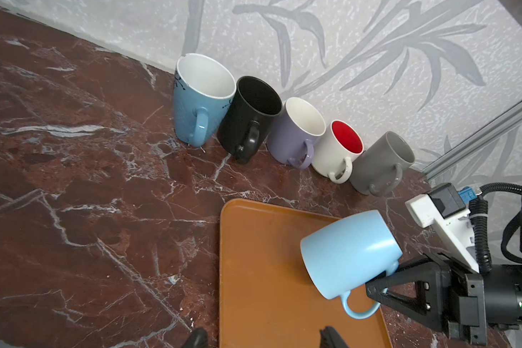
> After a horizontal flip of the picture, which one should I tell a viewer is the leftmost, the blue mug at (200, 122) or the plain light-blue cup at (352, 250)?
[1] the blue mug [2] the plain light-blue cup
2
> Where should a text box go to avoid covering the plain light-blue cup, right or left?
[1] left [2] right
1
> Suppose a hand presses on the camera-view left side of the blue mug and shoves it sideways; will the blue mug go toward the gripper or away from the gripper?
[1] away from the gripper [2] toward the gripper
2
